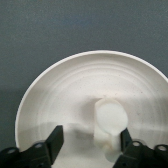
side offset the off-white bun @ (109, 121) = right by 2.0 cm
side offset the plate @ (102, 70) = right by 1.3 cm
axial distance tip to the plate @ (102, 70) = 0.7 cm
